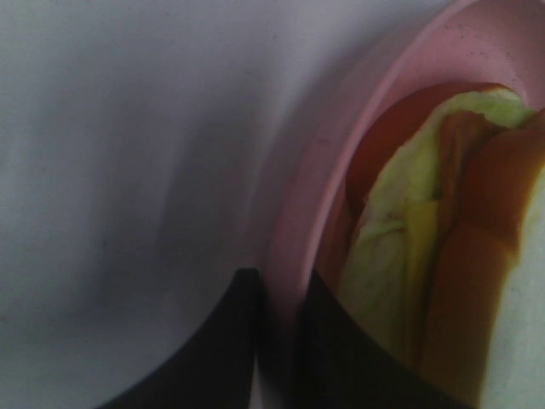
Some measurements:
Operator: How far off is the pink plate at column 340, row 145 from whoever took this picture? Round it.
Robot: 4 inches.
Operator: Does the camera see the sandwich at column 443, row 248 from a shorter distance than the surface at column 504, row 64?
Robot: Yes.
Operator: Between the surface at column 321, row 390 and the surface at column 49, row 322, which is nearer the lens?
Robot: The surface at column 321, row 390.
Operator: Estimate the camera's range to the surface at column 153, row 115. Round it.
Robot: 5 inches.
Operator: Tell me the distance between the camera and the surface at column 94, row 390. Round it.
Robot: 5 inches.
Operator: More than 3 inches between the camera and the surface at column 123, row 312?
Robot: Yes.
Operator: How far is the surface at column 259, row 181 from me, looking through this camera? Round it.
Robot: 6 inches.
